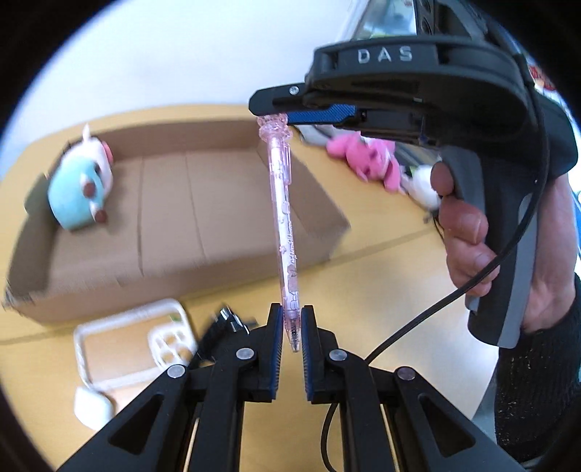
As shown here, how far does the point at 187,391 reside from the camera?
60 mm

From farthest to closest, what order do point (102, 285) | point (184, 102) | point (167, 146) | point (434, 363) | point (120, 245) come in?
point (184, 102)
point (167, 146)
point (434, 363)
point (120, 245)
point (102, 285)

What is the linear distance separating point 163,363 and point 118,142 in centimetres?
42.6

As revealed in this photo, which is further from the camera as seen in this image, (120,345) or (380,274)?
(380,274)

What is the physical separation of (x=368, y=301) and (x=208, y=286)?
222mm

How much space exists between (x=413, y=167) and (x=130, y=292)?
2.464 feet

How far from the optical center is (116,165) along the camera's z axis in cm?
32.3

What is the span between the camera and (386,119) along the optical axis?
108 millimetres

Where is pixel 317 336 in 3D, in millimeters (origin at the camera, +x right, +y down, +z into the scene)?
(11, 38, 93)

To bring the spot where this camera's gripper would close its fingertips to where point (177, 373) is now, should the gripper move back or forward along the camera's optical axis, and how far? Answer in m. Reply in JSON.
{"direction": "back", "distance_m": 0.067}

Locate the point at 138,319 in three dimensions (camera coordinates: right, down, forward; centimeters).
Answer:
(-16.8, 7.7, 19.6)

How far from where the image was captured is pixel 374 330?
279 mm

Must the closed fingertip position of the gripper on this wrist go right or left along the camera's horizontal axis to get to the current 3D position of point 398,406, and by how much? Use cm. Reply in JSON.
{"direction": "right", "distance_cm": 3.5}

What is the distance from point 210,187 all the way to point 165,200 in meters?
0.085

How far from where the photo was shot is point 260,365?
2.98 inches

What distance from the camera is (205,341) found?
209 mm

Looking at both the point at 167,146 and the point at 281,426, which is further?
the point at 167,146

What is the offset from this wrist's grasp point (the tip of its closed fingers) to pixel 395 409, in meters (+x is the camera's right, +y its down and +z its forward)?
(0.035, 0.019, -0.075)

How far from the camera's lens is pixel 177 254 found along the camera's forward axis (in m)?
0.260

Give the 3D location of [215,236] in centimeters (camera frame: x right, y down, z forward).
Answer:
(-10.5, -1.9, 29.7)

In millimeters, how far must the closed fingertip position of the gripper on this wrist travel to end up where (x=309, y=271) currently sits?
185

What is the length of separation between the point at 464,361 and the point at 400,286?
0.705ft

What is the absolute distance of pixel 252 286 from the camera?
10.70 inches

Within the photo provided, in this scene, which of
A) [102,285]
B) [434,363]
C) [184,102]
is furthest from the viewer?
[184,102]

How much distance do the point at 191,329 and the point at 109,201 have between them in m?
0.256

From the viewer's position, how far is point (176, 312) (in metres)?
0.218

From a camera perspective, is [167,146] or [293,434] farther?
[167,146]
